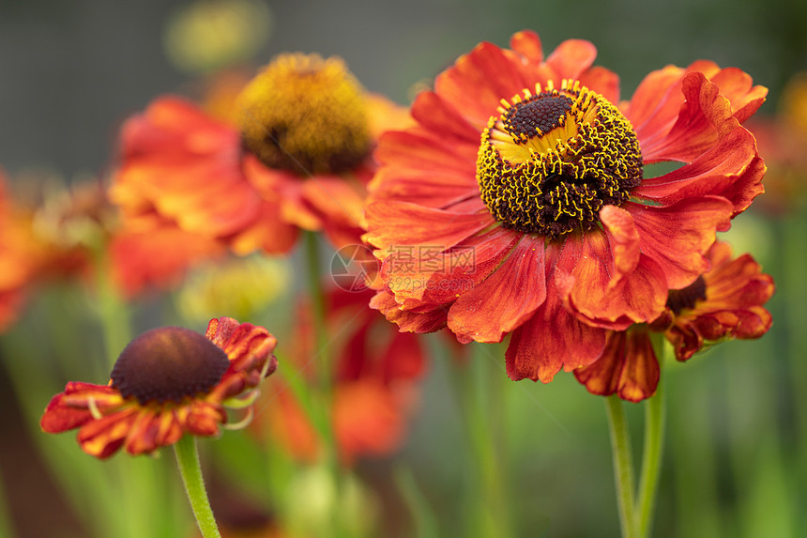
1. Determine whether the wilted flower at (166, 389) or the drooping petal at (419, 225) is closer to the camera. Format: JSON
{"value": "wilted flower"}
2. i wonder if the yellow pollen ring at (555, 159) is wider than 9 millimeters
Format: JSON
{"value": true}
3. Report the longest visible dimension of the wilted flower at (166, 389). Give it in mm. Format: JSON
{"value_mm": 28}
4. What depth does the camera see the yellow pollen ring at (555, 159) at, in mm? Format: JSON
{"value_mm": 164}
